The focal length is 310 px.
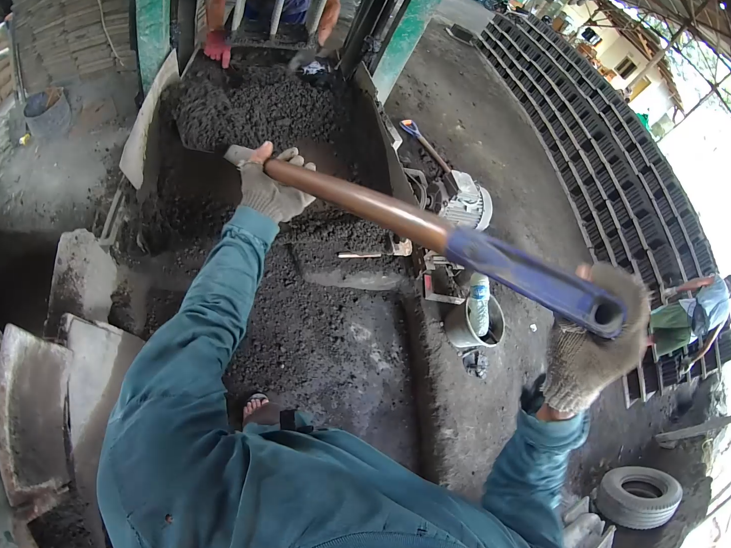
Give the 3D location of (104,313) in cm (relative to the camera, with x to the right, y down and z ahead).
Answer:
(-97.7, 15.1, 84.2)

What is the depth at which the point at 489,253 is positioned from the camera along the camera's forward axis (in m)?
0.26

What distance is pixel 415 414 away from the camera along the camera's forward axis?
4.576ft

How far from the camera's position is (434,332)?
1.41 metres

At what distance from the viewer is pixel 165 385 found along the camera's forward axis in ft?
0.72

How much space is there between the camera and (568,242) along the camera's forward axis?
2.23m

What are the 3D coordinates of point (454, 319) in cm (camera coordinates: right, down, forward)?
(41.9, 21.7, 140.6)

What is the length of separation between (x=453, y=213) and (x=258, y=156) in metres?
0.99

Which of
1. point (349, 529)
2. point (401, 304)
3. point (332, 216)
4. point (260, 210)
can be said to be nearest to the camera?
point (349, 529)

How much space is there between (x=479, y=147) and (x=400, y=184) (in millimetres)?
2055

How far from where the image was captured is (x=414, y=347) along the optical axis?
4.899ft

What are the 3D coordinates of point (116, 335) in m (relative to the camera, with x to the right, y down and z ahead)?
(-0.872, 0.220, 0.805)

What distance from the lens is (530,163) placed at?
8.210 ft

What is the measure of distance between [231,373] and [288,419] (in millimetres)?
934

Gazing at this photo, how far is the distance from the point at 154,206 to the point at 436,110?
2.42 metres

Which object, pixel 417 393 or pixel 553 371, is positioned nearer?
pixel 553 371

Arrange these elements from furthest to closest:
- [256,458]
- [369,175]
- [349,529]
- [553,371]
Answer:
[369,175] > [553,371] > [256,458] > [349,529]

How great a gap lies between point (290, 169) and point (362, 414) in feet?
4.01

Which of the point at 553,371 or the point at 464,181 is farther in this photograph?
the point at 464,181

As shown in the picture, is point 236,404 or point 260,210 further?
point 236,404

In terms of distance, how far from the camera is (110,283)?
0.93 m

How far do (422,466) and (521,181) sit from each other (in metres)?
2.24

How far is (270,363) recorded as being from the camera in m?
1.29
